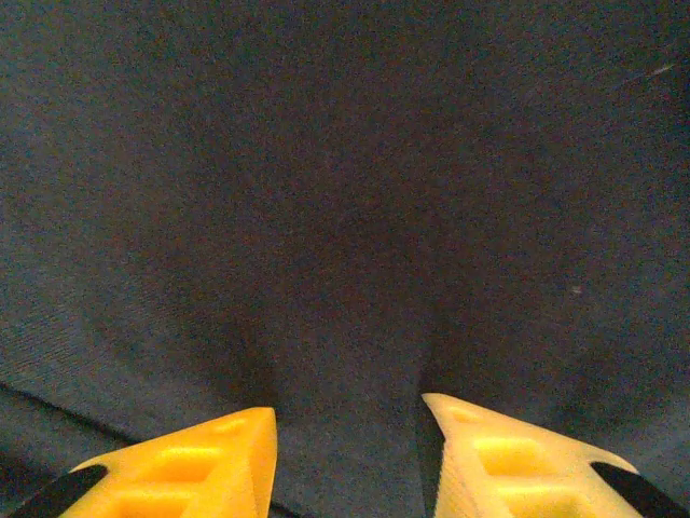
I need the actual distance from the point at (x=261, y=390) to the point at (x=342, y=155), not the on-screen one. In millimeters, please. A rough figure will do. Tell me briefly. Approximately 61mm.
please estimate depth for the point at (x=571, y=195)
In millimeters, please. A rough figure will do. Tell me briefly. Somewhere near 82mm.
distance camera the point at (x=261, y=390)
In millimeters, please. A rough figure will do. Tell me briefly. Roughly 105mm.
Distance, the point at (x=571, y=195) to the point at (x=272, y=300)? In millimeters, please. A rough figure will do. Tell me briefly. 66mm
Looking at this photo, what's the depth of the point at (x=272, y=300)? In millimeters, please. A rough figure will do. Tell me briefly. Estimated at 95mm.
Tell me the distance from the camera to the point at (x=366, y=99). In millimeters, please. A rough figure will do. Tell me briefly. 78mm from the camera.
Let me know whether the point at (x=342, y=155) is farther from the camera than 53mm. Yes
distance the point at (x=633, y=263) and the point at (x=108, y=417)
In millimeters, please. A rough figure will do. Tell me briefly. ~132mm
